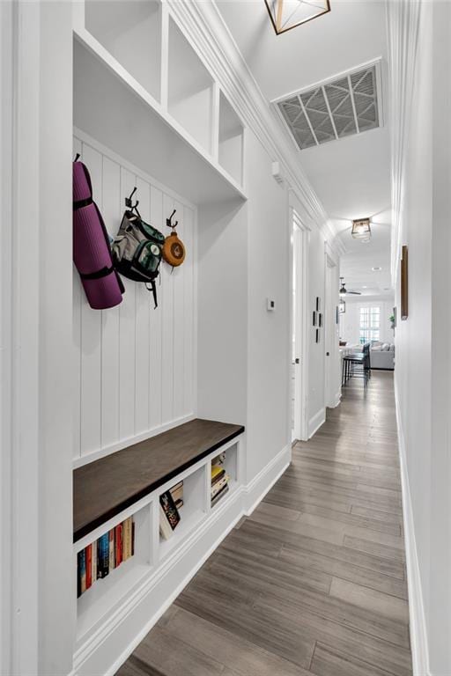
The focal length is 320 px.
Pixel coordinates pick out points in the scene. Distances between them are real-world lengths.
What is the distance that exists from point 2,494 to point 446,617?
1202mm

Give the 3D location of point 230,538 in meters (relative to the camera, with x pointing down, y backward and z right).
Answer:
(1.17, -1.89, 0.03)

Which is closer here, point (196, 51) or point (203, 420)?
point (196, 51)

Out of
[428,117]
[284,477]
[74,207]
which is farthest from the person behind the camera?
[284,477]

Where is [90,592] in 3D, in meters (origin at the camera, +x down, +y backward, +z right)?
(0.96, -1.22, -0.51)

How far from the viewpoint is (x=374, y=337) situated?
1414cm

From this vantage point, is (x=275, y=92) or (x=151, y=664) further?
(x=275, y=92)

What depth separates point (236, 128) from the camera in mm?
2088

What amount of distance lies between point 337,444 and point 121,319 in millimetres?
2839

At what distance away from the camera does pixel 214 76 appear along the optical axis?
1.71 metres

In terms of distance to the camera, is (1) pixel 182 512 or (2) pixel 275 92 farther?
(2) pixel 275 92

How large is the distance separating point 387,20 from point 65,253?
6.37 feet

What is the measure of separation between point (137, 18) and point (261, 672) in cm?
259

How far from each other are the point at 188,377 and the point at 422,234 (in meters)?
1.53

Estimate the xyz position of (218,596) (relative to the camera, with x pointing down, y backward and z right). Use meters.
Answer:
(1.18, -1.47, -0.03)

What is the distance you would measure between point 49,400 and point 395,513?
231 centimetres

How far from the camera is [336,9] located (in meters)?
1.57

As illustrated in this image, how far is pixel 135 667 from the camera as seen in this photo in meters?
1.15

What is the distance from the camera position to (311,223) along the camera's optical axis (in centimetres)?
381

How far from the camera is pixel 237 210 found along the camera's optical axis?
6.91 feet

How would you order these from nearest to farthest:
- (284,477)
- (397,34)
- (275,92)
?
(397,34), (275,92), (284,477)

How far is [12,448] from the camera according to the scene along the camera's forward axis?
80 centimetres

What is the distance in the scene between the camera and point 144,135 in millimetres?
1432
